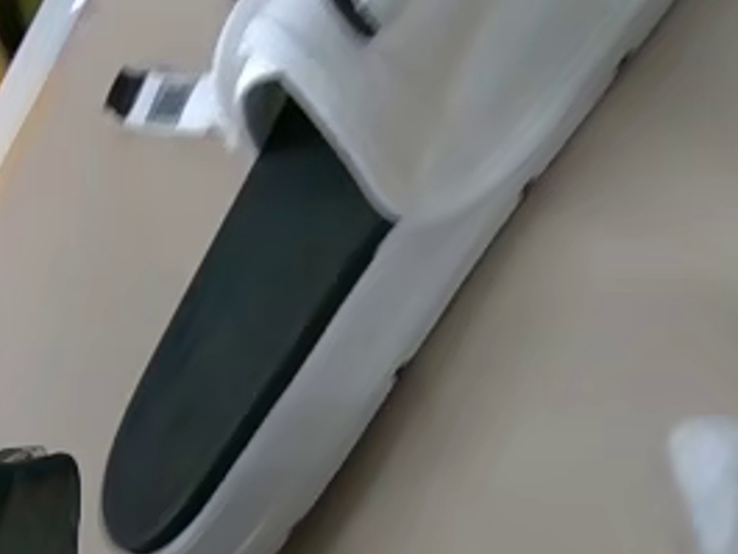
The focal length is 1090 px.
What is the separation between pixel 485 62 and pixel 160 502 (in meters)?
0.129

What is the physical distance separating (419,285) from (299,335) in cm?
2.9

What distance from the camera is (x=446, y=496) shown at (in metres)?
0.232

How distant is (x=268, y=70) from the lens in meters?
0.238

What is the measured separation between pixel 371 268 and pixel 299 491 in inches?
2.25

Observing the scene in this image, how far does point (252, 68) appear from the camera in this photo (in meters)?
0.247

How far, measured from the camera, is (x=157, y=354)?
0.297 meters

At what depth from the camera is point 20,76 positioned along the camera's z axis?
75.8cm

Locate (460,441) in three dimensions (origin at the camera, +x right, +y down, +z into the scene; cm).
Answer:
(2.0, 3.6, 23.7)

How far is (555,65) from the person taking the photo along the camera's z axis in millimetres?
241

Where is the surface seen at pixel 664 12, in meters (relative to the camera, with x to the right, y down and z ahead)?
(0.065, -0.058, 0.244)

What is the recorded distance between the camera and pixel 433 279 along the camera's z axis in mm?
246

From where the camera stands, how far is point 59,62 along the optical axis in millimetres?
660

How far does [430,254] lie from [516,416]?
4.2 centimetres

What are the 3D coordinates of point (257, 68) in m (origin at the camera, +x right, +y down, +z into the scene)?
(-0.025, -0.046, 0.242)

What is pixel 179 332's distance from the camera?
0.959ft

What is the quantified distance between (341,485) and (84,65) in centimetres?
41.2

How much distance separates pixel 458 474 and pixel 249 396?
5.3 cm
